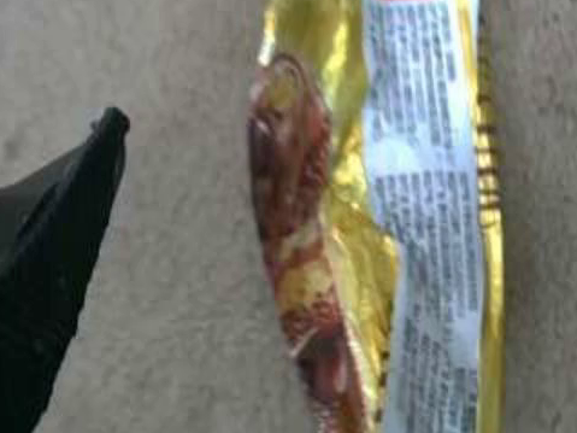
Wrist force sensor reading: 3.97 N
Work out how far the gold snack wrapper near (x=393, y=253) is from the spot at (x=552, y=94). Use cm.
6.7

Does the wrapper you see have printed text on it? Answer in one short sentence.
Yes, there are many lines of printed text on its pale panel.

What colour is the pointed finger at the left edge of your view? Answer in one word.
Black

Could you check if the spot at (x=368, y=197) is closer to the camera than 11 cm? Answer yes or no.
no

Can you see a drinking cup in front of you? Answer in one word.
No

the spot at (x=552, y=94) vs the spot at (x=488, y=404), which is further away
spot at (x=552, y=94)

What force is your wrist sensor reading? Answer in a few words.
3.97 N

